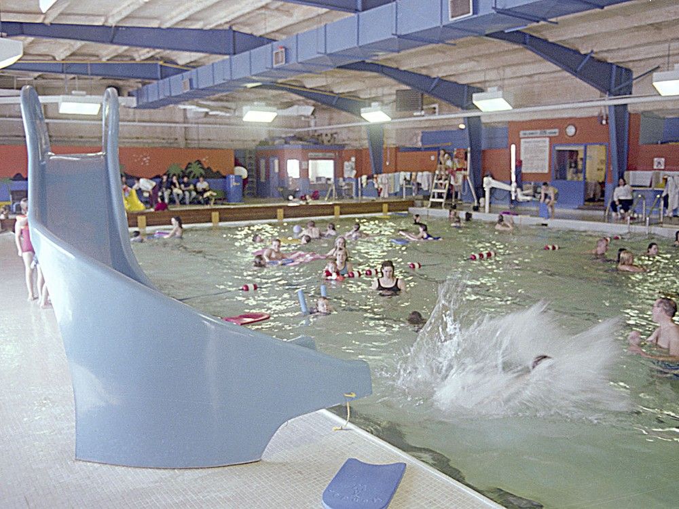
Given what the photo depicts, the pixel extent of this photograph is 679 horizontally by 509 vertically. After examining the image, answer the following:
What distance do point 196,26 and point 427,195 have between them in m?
14.4

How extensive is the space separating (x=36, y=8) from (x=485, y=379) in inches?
403

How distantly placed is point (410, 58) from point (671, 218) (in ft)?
28.1

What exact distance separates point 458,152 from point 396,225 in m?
5.18

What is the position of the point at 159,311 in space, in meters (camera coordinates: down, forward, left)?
(0.31, 3.43, 0.97)

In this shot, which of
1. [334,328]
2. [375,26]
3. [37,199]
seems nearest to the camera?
[37,199]

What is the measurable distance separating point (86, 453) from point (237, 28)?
12.1 metres

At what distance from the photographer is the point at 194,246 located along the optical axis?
1496cm

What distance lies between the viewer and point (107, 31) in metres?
12.7

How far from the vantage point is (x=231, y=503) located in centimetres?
325

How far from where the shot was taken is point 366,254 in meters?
13.5

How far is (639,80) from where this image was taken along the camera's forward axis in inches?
685

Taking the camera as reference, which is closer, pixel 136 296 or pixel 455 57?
pixel 136 296

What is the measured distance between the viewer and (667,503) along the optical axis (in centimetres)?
362

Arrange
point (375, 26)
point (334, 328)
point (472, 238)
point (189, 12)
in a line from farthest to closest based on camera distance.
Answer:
point (472, 238) > point (189, 12) > point (375, 26) > point (334, 328)

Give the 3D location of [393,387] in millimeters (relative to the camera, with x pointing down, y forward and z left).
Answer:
(1195, 5691, -483)

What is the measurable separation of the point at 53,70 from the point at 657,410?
1690cm

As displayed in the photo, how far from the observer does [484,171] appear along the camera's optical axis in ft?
80.0

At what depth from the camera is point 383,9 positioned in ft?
32.9

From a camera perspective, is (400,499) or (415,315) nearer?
(400,499)

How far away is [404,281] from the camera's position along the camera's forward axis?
34.5ft

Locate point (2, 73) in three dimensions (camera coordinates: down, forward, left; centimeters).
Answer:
(-581, 2041, 1082)

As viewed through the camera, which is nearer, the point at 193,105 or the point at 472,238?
the point at 472,238
